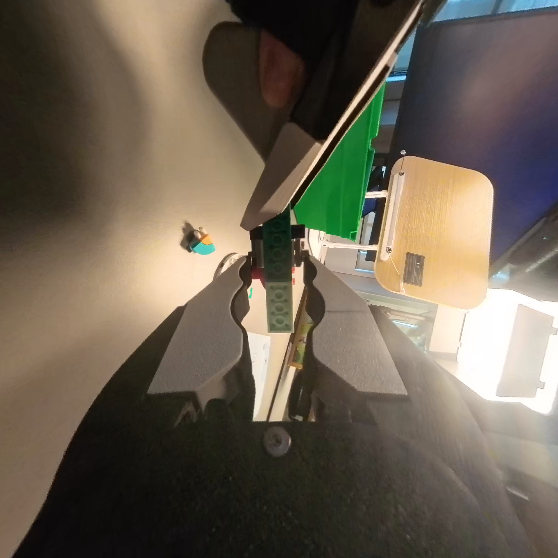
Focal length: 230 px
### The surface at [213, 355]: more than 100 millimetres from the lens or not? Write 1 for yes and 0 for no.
0

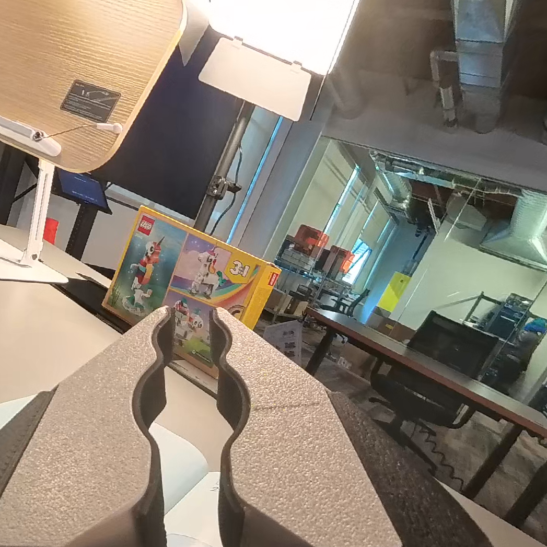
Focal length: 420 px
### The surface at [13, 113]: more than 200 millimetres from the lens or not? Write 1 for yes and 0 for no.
1

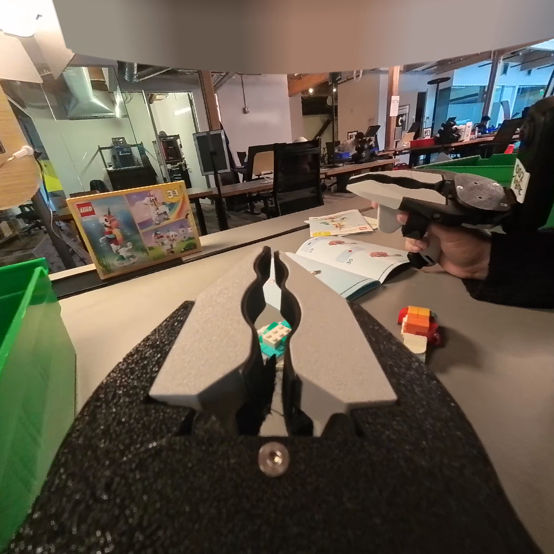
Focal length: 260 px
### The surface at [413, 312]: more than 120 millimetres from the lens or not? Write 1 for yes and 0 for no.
1

